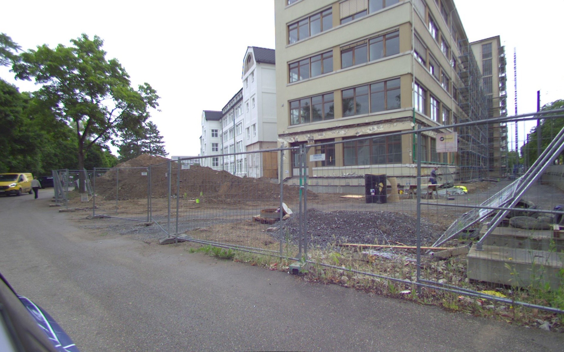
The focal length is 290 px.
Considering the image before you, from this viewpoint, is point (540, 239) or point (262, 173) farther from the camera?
point (262, 173)

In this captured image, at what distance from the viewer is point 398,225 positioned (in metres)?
6.79

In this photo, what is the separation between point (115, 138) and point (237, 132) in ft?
145

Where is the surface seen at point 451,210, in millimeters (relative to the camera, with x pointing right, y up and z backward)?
(6632, -1325, -11194)

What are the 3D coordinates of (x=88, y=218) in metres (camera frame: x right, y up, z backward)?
(-7.54, -1.67, -11.67)

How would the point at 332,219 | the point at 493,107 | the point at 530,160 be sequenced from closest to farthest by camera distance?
the point at 530,160 → the point at 332,219 → the point at 493,107

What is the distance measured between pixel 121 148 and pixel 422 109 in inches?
2983

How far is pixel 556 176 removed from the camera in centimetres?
2491

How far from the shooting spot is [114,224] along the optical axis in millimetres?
10662

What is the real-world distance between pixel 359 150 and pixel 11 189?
31.4m

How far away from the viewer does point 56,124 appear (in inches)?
919

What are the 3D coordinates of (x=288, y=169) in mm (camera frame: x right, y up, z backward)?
(1159, 486, -29830)

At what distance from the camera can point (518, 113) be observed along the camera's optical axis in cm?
287

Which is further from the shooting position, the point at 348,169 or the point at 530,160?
the point at 348,169

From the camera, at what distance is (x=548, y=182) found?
98.3 ft

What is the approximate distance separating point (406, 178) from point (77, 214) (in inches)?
837

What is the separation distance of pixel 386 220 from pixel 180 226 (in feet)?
21.8

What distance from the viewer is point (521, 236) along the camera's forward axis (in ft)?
16.5

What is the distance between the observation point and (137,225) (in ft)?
32.8

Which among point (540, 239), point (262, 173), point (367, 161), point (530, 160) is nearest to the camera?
point (530, 160)

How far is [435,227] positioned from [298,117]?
2690cm

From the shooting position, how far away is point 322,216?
770 cm

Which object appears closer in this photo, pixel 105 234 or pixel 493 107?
pixel 105 234
